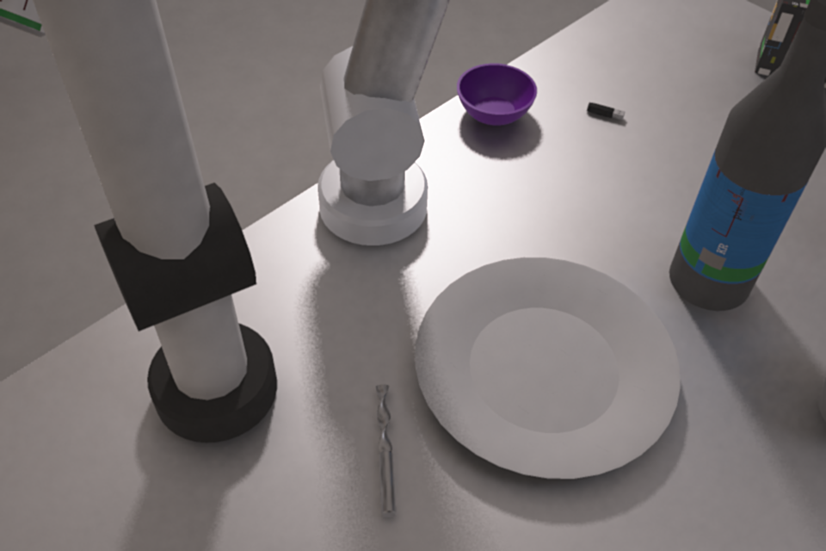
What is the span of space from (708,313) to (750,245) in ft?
0.30

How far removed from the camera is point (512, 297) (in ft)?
2.57

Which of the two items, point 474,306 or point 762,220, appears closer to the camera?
point 762,220

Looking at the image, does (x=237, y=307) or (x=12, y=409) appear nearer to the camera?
(x=12, y=409)

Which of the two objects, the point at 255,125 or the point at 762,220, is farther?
the point at 255,125

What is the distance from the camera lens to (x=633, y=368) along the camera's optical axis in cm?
73.5

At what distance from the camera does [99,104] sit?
0.46 metres

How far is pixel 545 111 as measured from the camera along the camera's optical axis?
962 mm

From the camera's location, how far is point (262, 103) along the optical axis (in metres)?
2.04

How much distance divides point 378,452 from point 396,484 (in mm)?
31

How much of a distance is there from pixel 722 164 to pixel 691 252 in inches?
4.03

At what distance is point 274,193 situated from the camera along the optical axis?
185.3cm

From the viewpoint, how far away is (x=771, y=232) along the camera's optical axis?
708mm

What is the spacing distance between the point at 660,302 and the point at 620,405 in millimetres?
127

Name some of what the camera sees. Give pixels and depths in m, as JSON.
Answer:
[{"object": "plate", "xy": [547, 368], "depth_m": 0.739}]

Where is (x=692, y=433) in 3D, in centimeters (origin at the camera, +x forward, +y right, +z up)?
(70.5, 23.0, -13.0)

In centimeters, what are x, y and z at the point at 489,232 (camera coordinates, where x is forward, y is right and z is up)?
(84.4, 7.5, 4.3)

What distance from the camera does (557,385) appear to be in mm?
728
